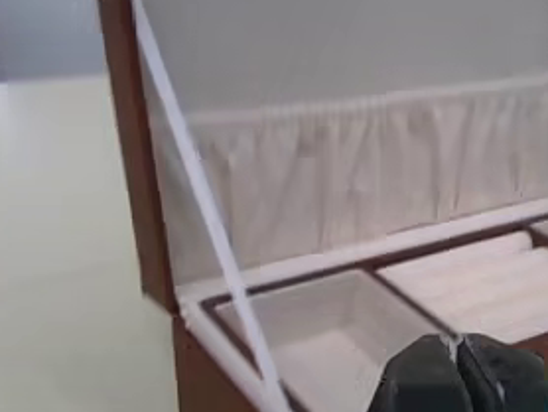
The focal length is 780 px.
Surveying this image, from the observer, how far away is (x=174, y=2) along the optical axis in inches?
10.98

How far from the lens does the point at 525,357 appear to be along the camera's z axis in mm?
77

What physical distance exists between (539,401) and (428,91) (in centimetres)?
27.2

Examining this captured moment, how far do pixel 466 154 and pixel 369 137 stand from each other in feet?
0.174

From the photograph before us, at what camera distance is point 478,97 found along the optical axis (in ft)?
1.124

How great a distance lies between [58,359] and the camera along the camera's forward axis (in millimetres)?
336

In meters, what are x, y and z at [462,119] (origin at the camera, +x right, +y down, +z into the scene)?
(0.083, -0.038, 0.340)

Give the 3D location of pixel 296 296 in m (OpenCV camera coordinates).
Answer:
(0.009, 0.033, 0.285)

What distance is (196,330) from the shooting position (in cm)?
25.9

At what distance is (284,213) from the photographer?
1.002 feet

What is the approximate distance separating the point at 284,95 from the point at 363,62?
0.038 m

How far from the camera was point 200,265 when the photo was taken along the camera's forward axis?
0.957ft

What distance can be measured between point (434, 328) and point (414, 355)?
17.7cm

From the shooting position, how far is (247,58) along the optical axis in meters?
0.294

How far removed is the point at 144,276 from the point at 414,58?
0.143 metres

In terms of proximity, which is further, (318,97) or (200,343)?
(318,97)

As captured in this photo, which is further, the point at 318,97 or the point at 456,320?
the point at 318,97

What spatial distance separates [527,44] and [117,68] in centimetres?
19.3

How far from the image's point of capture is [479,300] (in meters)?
0.273

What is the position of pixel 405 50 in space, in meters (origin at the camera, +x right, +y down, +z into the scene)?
(0.054, -0.064, 0.325)
